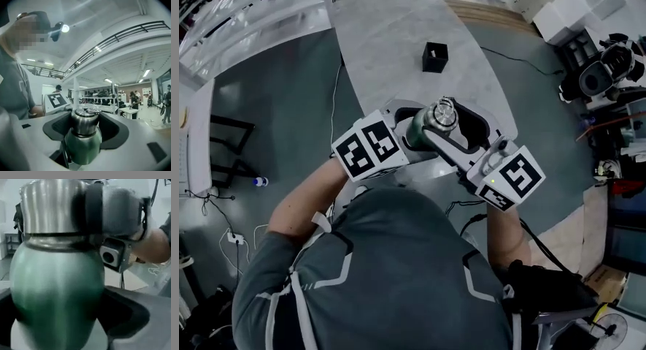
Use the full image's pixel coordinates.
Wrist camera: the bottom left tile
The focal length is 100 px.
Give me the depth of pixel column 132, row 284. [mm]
2224 millimeters

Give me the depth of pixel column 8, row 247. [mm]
2378 millimeters

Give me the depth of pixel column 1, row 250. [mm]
2047 millimeters

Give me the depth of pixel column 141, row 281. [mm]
2347 millimeters

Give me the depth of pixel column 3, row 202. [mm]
1792 millimeters

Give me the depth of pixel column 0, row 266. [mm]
1904 millimeters

